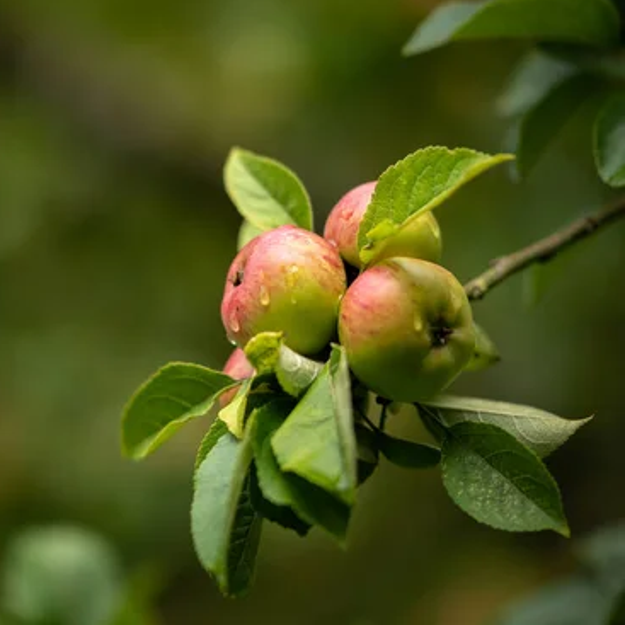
### Say how far the green leaf near [521, 21] is from the unripe green apple near [406, 327].
19 cm.

### Which would the camera see as farther away: the green leaf near [521, 21] or the apple cluster near [355, 302]?
The green leaf.

### Need depth of the unripe green apple near [406, 327] from the camera.
55 cm.

### From where the camera stands, is the spot at [584, 68] or the spot at [496, 441] closer?
The spot at [496, 441].

### What distance separates the spot at [419, 336] from the camera?
56 cm.

### How far is the spot at [206, 516] from where the picture was taken?
54 cm.

